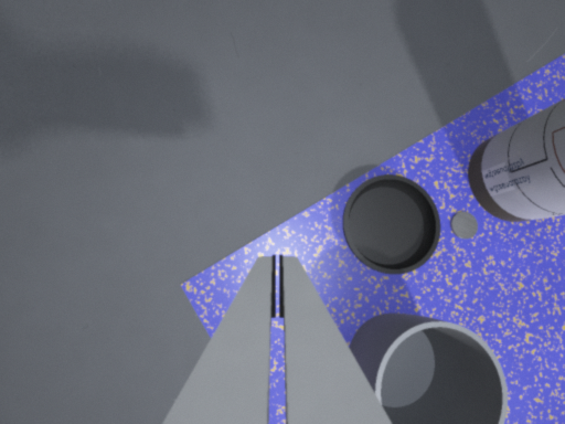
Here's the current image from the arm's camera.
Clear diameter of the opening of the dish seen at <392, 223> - 6.0 cm
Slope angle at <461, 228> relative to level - 0 degrees
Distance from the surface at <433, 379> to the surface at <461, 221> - 10.8 cm
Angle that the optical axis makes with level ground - 79 degrees
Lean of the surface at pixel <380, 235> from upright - 90 degrees
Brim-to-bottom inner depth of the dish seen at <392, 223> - 1.0 cm
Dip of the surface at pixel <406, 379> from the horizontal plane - 0 degrees
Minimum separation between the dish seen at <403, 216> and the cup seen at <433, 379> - 2.4 cm
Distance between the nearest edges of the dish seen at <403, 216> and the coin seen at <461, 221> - 1.7 cm
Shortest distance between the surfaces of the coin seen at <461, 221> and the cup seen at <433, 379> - 6.6 cm
